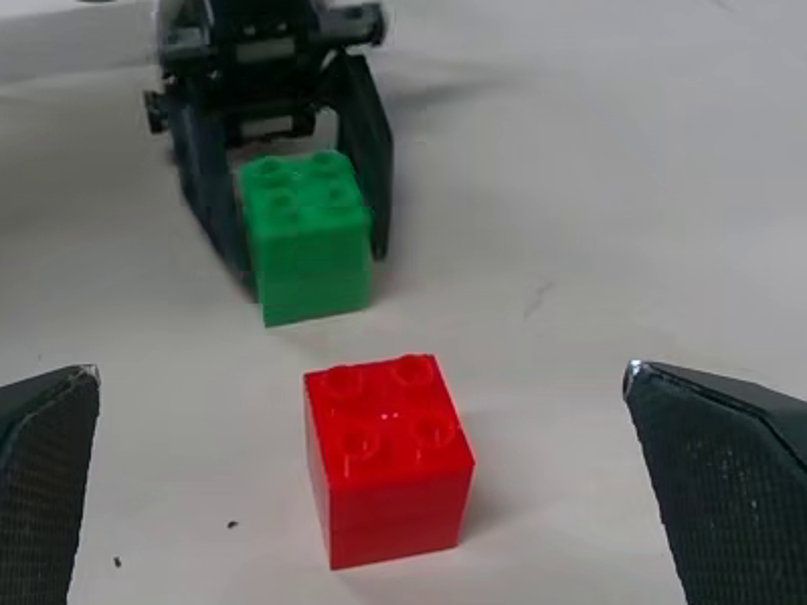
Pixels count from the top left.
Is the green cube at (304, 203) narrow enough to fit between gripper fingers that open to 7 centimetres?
Yes
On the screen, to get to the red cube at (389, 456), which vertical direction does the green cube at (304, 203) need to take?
down
